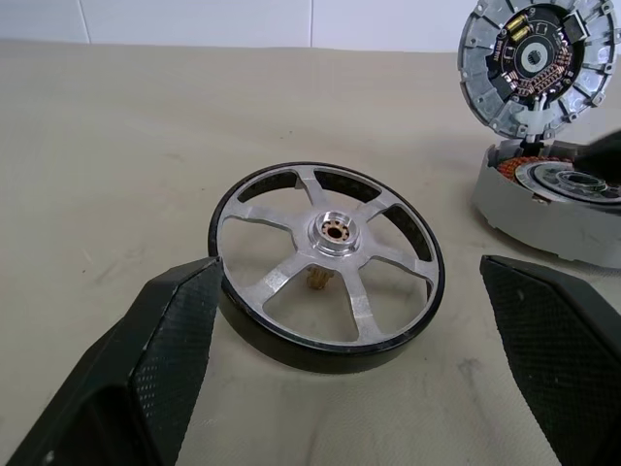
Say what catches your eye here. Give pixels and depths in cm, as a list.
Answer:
- spoked rotor [328, 261]: 12.8 cm

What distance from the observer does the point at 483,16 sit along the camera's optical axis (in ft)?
0.67

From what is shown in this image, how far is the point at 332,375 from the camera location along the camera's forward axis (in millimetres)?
121

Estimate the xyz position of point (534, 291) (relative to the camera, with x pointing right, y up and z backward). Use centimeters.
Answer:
(4.6, -1.1, -7.8)

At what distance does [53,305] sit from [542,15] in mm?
278

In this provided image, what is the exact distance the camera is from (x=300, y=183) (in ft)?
0.51

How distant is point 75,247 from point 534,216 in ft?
0.68

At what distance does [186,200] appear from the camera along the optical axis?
199mm

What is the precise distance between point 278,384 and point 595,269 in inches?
6.01

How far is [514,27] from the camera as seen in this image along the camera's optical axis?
0.21m

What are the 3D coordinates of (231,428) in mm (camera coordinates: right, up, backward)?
(-22, -53, -107)

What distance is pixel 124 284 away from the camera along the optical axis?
14.9cm

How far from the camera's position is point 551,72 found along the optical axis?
0.713 feet

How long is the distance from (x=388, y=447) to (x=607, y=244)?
0.13m

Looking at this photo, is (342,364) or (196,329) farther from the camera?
(342,364)

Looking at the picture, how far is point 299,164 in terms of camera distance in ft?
0.52

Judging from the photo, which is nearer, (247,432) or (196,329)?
(196,329)

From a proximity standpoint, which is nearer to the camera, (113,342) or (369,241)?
(113,342)
